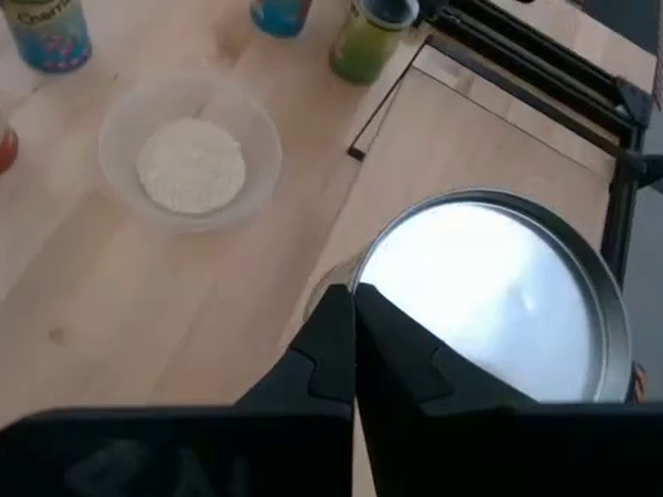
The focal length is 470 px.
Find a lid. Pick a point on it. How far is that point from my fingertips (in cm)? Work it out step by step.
Where the fingertips would meet: at (351, 314), depth ≈ 10.9 cm
Lid: at (480, 263), depth ≈ 13.7 cm
Ahead = object depth − fingertip depth = 13.7 − 10.9 = 2.8 cm
Right of the fingertips ≈ 4.1 cm
Down from the fingertips ≈ -1.0 cm
Distance = √(ahead² + right² + down²) = √(2.8² + 4.1² + (-1.0)²) = 5.1 cm
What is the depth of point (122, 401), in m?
0.377
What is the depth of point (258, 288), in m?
0.436
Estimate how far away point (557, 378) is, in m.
0.133
